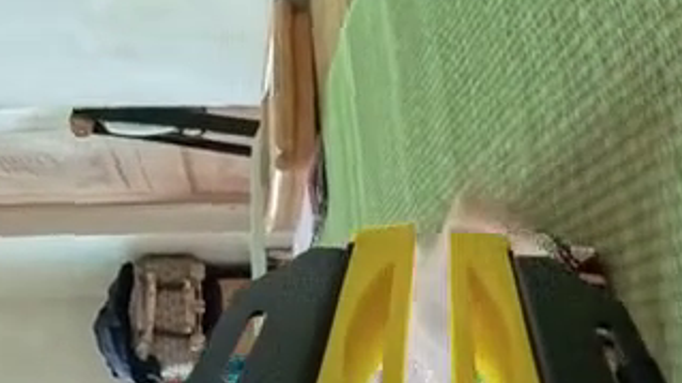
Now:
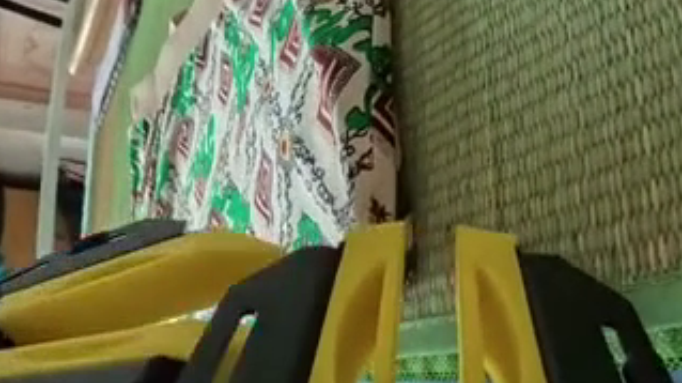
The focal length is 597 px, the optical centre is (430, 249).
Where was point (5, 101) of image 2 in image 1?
[209, 206]
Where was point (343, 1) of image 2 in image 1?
out of view
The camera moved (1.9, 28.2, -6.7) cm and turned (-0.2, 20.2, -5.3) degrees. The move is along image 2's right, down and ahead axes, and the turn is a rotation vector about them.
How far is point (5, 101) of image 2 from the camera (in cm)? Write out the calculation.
Match in image 1: (209, 206)
Lens distortion: too large to triangulate
Estimated depth ≈ 201.2 cm
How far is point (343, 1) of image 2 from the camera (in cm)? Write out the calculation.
Match in image 1: out of view, so can't triangulate
Estimated depth ≈ 26.9 cm
